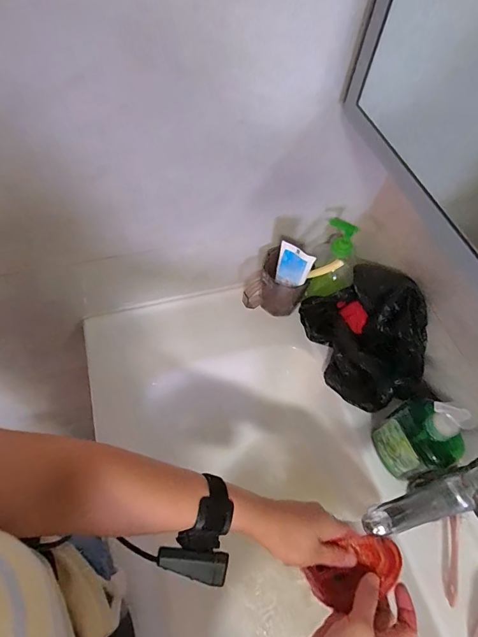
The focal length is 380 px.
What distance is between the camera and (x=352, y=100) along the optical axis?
41.0cm

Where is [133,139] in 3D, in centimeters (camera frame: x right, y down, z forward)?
(-11.5, -19.5, 40.9)

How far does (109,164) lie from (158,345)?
11.07 inches

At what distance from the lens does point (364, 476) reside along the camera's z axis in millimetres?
610

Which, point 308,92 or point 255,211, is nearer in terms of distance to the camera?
point 308,92

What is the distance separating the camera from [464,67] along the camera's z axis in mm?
427

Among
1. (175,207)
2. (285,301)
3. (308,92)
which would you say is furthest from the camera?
(285,301)

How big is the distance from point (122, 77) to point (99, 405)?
1.409ft

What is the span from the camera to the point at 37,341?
60.6 cm

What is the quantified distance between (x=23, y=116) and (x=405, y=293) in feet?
1.59

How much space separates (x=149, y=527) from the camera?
352 mm

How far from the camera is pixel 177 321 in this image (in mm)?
620

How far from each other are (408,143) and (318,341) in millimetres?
313

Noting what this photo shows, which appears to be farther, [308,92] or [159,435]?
[159,435]

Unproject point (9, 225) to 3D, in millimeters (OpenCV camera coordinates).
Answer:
(-272, -110, 446)

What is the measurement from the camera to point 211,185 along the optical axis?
1.592ft

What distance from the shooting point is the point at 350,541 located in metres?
0.41

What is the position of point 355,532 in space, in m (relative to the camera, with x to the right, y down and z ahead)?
(0.127, 0.234, 0.410)

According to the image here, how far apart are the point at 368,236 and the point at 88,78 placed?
0.46m

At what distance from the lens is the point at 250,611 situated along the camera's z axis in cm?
53.3

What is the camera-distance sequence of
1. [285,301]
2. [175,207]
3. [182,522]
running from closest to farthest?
[182,522], [175,207], [285,301]

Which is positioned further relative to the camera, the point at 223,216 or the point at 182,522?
the point at 223,216

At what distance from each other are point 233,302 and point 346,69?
0.36 metres
